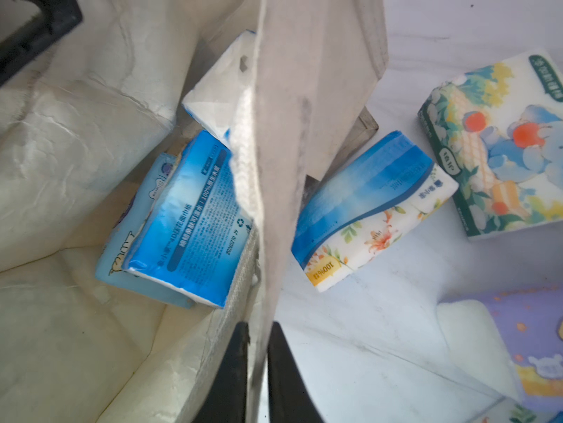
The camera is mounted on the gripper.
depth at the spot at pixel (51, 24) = 3.4 in.
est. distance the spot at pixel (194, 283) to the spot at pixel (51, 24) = 6.1 in.
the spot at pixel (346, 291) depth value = 11.0 in.
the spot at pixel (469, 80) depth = 9.4 in.
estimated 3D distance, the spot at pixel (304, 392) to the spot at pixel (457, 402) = 10.5 in.
